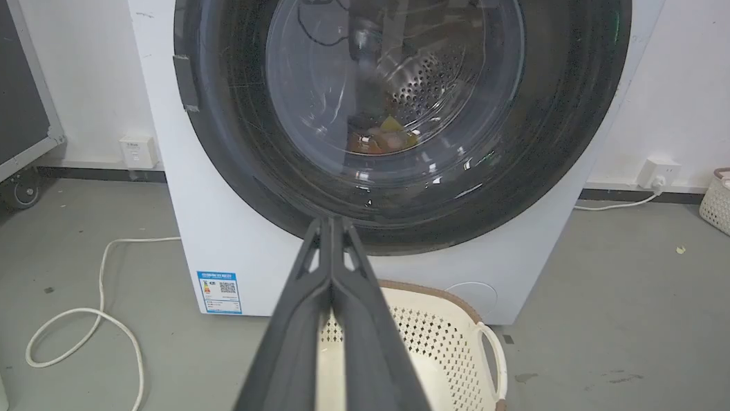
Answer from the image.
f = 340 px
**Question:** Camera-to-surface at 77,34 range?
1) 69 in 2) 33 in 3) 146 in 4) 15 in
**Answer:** 2) 33 in

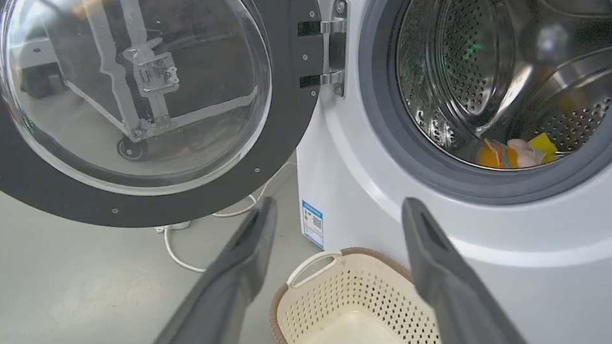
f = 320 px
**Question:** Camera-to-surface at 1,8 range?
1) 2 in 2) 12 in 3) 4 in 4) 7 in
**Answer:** 2) 12 in

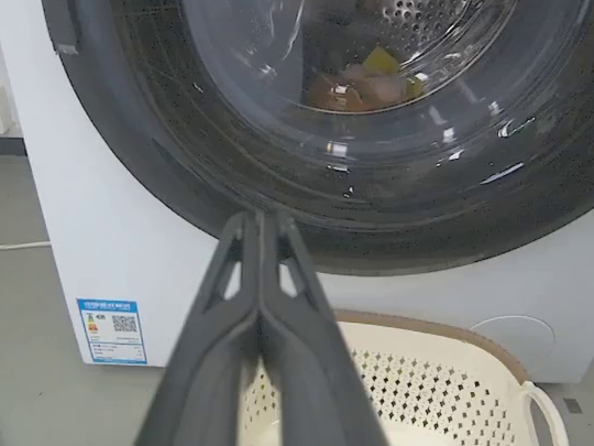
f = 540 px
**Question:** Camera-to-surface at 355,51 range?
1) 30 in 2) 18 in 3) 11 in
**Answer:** 2) 18 in

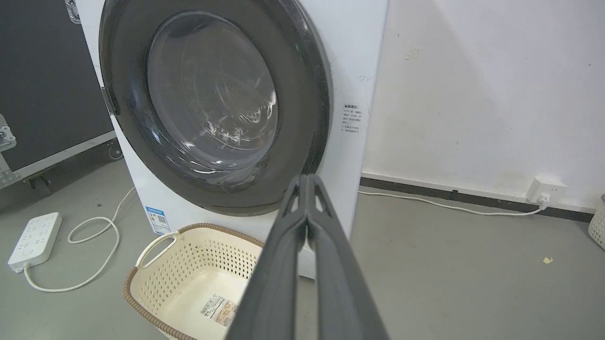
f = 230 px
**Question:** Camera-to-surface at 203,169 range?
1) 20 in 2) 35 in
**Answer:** 1) 20 in

